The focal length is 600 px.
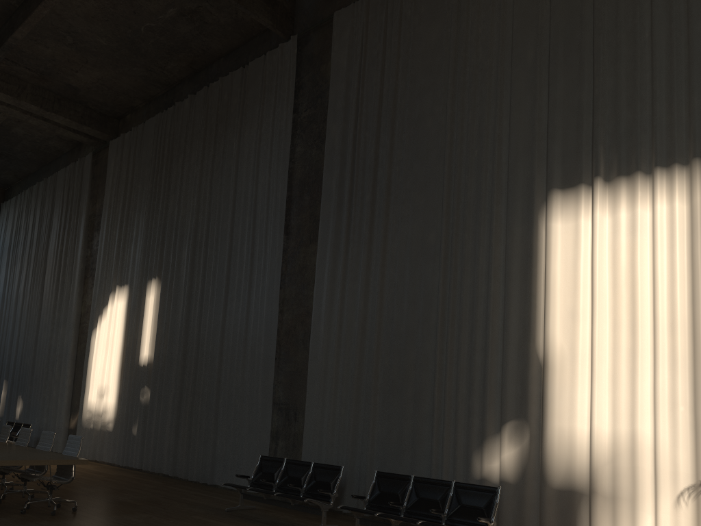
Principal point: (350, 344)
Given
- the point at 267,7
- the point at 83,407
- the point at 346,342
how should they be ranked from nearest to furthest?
the point at 346,342, the point at 267,7, the point at 83,407

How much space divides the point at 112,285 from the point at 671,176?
13006 millimetres

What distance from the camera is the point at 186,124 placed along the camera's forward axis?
1389 cm

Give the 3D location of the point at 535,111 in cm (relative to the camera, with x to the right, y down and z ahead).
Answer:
(239, -300, 776)

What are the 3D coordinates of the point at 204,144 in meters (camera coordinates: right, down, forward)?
(-3.22, -4.41, 13.26)

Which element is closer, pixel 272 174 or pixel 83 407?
pixel 272 174

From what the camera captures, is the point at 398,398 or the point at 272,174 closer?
the point at 398,398

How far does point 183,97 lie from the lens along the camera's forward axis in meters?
14.5

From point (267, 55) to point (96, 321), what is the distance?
8119mm

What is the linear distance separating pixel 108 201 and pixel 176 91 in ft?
11.7

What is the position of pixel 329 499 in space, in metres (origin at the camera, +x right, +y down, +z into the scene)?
(-0.28, 2.10, 8.14)

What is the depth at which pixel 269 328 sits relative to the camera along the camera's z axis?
10.9 metres

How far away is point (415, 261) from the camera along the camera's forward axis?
880cm

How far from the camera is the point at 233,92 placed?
41.7 feet

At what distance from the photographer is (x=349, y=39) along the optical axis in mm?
10432

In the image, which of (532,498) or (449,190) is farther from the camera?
(449,190)

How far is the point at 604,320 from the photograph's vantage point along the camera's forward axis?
688 centimetres

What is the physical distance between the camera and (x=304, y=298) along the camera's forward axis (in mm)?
10611

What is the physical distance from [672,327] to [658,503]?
6.06 ft

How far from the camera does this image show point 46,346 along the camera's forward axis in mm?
17902

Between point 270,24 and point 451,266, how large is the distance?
6547mm

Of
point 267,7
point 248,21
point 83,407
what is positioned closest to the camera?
point 267,7

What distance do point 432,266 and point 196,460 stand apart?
6370 millimetres
